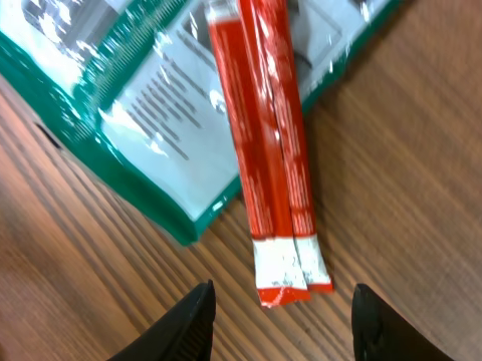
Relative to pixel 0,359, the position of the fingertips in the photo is higher.
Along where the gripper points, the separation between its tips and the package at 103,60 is 7 cm.
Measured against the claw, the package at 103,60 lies left.
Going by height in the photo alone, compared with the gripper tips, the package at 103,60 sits higher.
